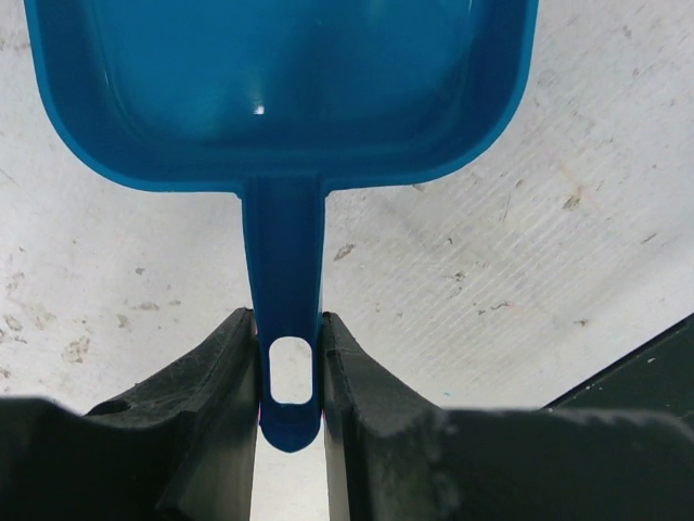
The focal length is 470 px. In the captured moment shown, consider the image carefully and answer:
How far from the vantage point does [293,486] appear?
30.7 cm

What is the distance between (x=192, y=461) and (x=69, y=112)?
8.9 cm

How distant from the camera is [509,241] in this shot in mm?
211

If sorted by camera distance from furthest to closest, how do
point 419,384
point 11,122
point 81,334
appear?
point 419,384
point 81,334
point 11,122

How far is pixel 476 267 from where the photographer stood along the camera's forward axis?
21.7cm

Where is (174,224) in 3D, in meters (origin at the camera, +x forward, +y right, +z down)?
(0.194, -0.073, -0.015)

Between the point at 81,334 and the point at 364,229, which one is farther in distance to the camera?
the point at 81,334

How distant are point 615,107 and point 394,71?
9.9cm

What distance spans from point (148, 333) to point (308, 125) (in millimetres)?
150

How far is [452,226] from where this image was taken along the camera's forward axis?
0.205 meters

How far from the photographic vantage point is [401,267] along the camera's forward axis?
0.214 m

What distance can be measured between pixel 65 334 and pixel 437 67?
210 mm

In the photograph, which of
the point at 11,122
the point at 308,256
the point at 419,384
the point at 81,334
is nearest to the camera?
the point at 308,256

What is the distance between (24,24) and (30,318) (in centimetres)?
13.5

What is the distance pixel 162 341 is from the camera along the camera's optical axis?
0.229 m

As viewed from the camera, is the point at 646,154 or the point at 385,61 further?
the point at 646,154

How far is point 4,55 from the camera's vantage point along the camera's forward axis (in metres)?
0.153

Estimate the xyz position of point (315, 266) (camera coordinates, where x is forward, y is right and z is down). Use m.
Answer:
(0.119, -0.008, 0.002)

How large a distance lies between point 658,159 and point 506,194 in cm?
5.8

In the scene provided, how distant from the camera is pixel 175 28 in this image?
0.391ft

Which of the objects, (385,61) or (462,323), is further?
(462,323)

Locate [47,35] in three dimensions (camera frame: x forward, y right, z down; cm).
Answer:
(10.1, -6.8, -5.1)

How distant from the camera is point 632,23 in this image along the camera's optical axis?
16.5 centimetres
